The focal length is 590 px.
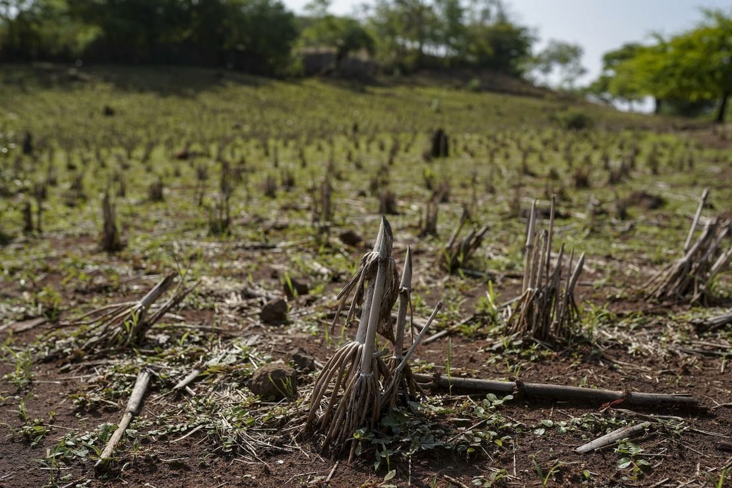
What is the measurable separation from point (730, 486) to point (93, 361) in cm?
357

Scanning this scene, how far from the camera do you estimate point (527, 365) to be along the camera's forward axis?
3605mm

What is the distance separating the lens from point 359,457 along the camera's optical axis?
2750 mm

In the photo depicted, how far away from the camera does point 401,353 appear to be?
3.02 meters

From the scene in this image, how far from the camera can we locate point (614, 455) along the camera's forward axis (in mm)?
2734

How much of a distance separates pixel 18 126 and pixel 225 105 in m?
8.25

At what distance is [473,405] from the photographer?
3156mm

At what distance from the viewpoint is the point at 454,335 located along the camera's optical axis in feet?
13.6

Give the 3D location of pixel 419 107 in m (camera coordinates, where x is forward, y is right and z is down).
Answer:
(27.31, 2.44, -6.29)

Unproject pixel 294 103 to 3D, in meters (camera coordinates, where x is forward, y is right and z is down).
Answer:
(26.02, -3.13, -6.16)

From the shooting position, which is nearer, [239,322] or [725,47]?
[239,322]

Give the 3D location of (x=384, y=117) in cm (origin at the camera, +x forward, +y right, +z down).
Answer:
(2267, 72, -481)

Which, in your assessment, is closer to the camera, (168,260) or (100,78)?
(168,260)

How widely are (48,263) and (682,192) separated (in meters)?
8.75

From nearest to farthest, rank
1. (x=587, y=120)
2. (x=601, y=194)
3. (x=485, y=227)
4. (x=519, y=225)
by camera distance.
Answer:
(x=485, y=227)
(x=519, y=225)
(x=601, y=194)
(x=587, y=120)

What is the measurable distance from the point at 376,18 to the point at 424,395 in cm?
5323

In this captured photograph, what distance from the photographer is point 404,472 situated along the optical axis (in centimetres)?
265

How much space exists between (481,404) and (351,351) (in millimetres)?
875

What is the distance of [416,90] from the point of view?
3456cm

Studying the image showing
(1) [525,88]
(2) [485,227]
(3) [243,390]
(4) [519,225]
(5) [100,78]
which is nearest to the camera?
(3) [243,390]

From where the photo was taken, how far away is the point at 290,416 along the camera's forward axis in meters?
3.11

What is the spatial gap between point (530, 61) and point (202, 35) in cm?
3997

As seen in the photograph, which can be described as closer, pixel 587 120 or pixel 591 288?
pixel 591 288
